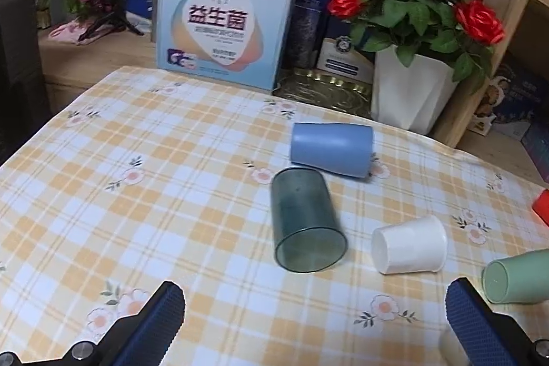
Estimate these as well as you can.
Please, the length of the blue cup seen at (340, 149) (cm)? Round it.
11 centimetres, roughly.
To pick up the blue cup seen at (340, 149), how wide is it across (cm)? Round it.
6 centimetres wide.
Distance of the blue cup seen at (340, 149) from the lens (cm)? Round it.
Its depth is about 41 centimetres.
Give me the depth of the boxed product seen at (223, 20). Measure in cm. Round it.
The camera is 56 centimetres from the boxed product seen at (223, 20).
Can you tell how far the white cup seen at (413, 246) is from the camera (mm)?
I'd estimate 320 millimetres.
